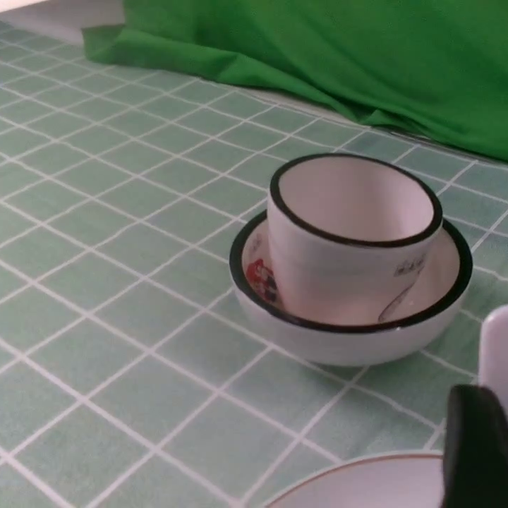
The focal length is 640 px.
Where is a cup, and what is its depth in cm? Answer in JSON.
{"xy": [353, 210], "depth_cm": 31.2}
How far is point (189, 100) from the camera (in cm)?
56.8
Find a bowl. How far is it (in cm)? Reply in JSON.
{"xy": [325, 343], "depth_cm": 26.3}
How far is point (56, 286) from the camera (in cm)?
36.2
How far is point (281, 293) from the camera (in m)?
0.293
